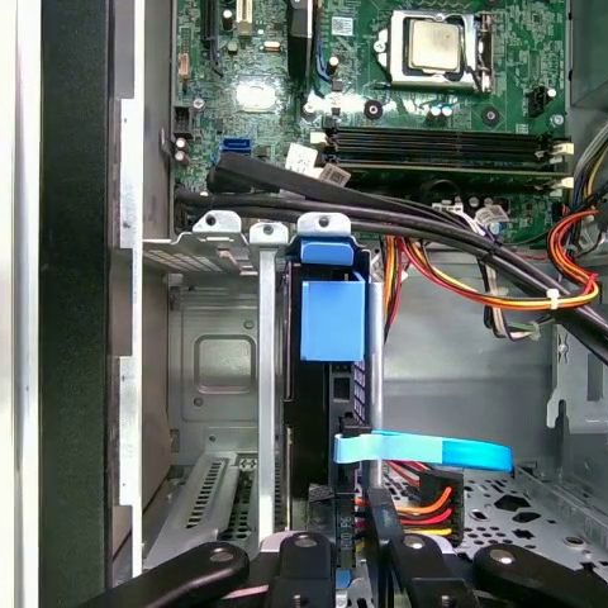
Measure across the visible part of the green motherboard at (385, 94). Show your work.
Actual size ≈ 24.6 cm
Endpoints: (174, 94), (564, 94)
Apparent size = 564 - 174 = 390 px
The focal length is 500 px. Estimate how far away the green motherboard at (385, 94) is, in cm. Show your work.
Distance from the camera = focal length · actual size / apparent size = 500 · 24.6 / 390 = 31.5 cm
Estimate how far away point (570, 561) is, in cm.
21.6
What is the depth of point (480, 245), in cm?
25.0
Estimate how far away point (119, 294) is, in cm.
14.8
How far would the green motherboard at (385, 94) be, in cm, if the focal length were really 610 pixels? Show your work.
Distance from the camera = focal length · actual size / apparent size = 610 · 24.6 / 390 = 38.5 cm
